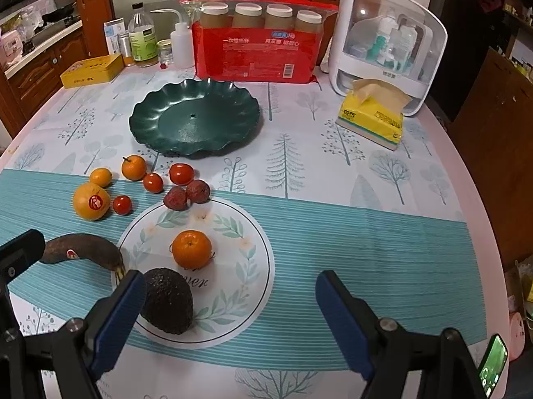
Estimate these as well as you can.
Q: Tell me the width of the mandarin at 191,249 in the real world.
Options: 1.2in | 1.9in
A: 1.9in
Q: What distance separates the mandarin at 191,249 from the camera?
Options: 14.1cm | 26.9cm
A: 26.9cm
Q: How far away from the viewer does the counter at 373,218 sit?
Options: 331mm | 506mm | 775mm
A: 331mm
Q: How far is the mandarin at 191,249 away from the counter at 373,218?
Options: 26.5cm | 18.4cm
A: 26.5cm
